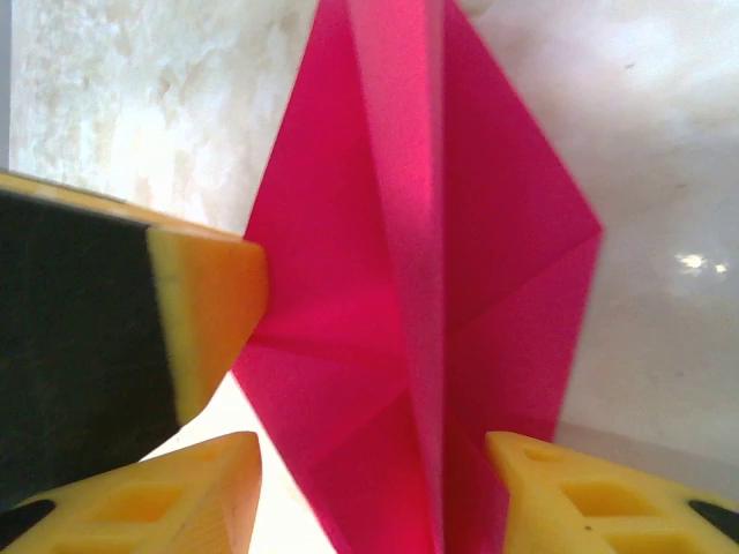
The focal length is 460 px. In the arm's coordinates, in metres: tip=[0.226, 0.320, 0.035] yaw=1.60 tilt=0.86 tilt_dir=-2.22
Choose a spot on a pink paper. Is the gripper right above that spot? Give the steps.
Pink paper: at (453, 233)
Spot straight below the gripper: (420, 435)
Gap right in the picture ≈ 0.010 m
Gap up in the picture ≈ 0.047 m
Picture right, in the arm's axes = (cos(yaw), sin(yaw)) = (cos(1.60), sin(1.60)) = (-0.029, 1.000)
Picture up, in the arm's axes = (-sin(yaw), cos(yaw)) = (-1.000, -0.029)
Move = gap right × picture right + gap up × picture up = 0.010 × (-0.029, 1.000) + 0.047 × (-1.000, -0.029) = (-0.047, 0.009) m
Target = tip + move = (0.226, 0.320) + (-0.047, 0.009) = (0.179, 0.329) m
Distance to move = √((-0.047)² + 0.009²) = 0.048 m
Lined up (within 0.02 m)? 0.048 ≥ 0.02, so no
